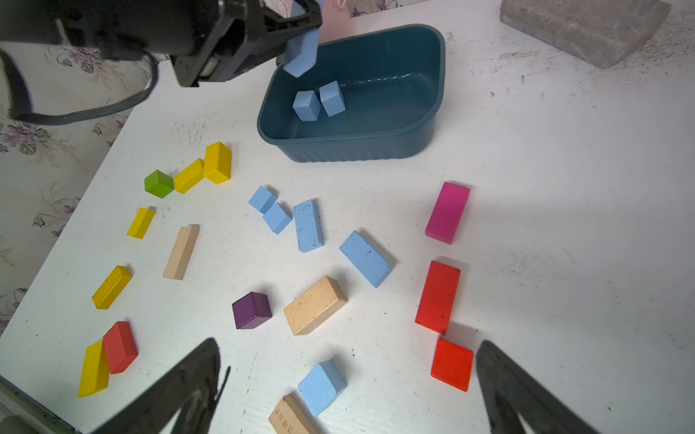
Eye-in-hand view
Of the purple cube seen at <251, 310> and the neighbour cube seen at <277, 218>, which is a longer way from the camera? Answer: neighbour cube
How distant is the small cube seen at <262, 199> from the red bar seen at <438, 297>? Report lengths in millimetres. Number only. Answer: 260
Say the depth of the wider bar seen at <365, 259>. Report lengths in millimetres. Number only. Answer: 275
What distance separates the plain wooden block seen at <315, 304> from the camera? Report lengths in millimetres. Number only. Answer: 257
What's the straight distance from the purple cube seen at <251, 310> over to the magenta block seen at <446, 212>? Report lengths in millimetres. Number only. Answer: 242
